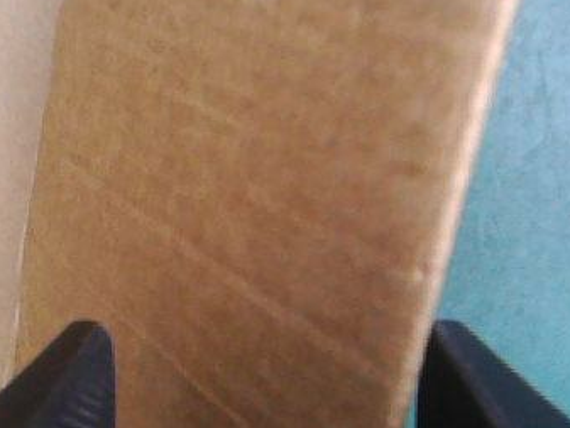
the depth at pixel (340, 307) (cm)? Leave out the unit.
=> 10.6
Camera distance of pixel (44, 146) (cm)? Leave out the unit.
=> 19.3
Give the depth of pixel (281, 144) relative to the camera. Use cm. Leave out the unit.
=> 11.4
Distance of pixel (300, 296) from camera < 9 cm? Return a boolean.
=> False
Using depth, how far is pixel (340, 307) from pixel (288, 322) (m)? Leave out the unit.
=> 0.011
